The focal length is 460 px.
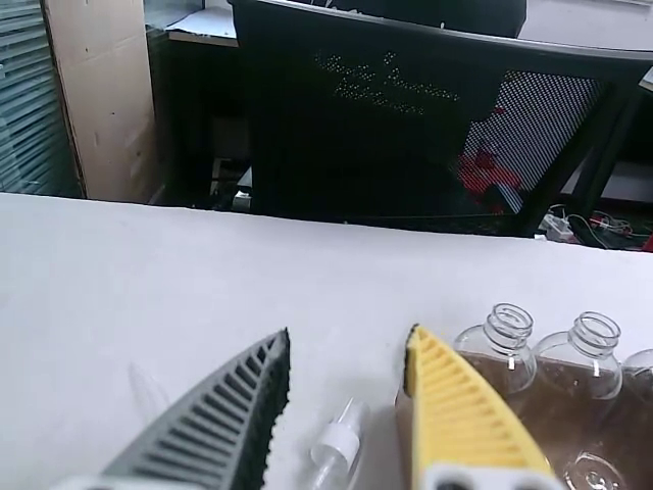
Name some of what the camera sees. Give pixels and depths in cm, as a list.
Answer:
- bottles (507, 342): 21.9 cm

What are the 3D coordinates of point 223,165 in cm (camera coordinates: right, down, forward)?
(-42.2, -32.4, 186.5)

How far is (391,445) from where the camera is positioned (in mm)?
277

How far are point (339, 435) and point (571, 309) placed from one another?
256 millimetres

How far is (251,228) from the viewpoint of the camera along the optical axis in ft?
1.533

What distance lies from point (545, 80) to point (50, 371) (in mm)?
548

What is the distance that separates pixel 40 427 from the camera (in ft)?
0.864

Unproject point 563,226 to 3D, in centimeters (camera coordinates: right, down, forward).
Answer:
(101.1, -8.5, 198.3)

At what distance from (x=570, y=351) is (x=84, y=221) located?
0.429 meters

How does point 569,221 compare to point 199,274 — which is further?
point 569,221

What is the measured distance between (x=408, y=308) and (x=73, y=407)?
24.9cm

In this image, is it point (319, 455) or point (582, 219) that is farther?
point (582, 219)

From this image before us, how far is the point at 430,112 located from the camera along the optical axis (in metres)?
0.574

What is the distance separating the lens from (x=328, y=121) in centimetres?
60.0

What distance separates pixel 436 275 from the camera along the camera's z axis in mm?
429

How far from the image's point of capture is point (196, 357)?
0.319 meters

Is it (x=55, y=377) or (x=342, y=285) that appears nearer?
(x=55, y=377)

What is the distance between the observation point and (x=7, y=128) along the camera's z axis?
0.831 metres
